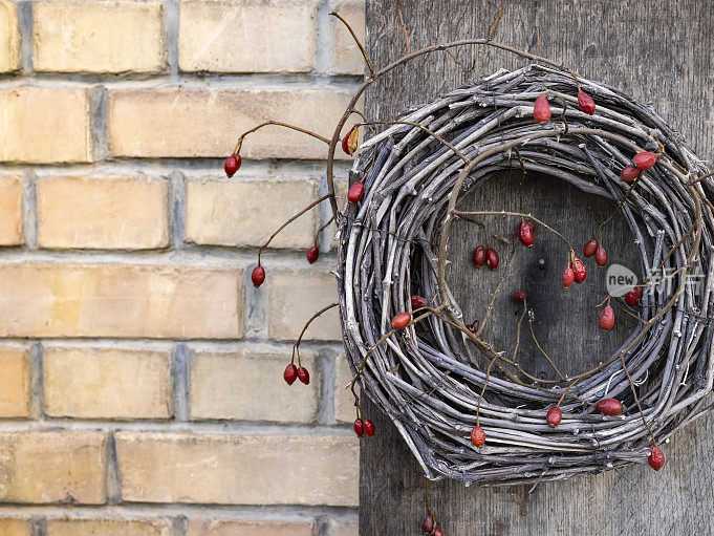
The twig wreath at (426, 316) has a width of 327 mm.
Along the camera's viewing axis, the pale brick at (221, 122) is 944 mm out.
